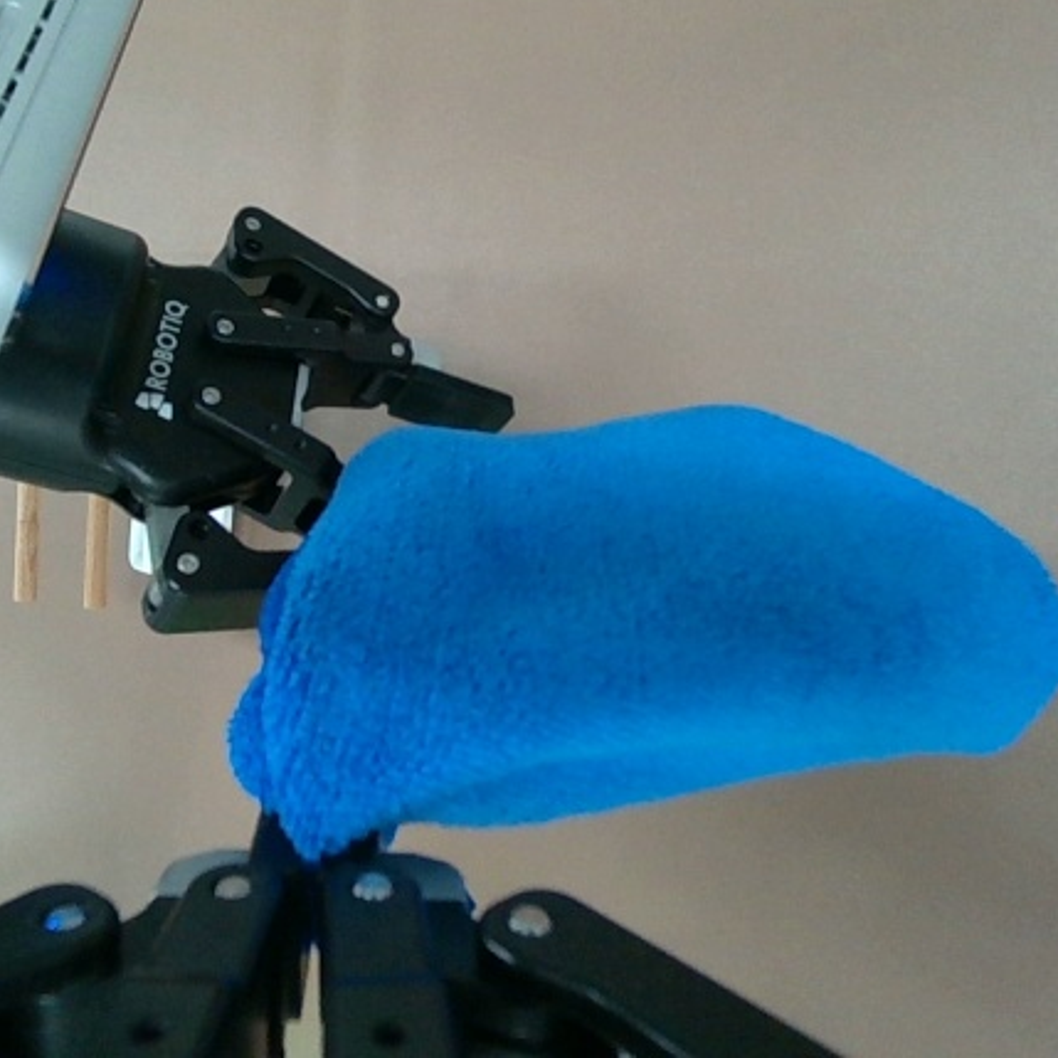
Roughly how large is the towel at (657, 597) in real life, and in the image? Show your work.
Real span ≈ 12.3 cm
Opposite edges: (262, 660), (1020, 540)
Span in the image = √((1020 − 262)² + (660 − 540)²) = 767 px
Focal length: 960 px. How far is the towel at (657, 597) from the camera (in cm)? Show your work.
Distance from the camera = focal length × real span ÷ span in the image = 960 × 12.3 ÷ 767 = 15.4 cm
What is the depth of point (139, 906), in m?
0.798
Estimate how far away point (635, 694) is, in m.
0.138
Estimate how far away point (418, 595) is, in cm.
14.0
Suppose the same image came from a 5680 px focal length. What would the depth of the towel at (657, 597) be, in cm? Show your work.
Distance from the camera = focal length × real span ÷ span in the image = 5680 × 12.3 ÷ 767 = 91.1 cm
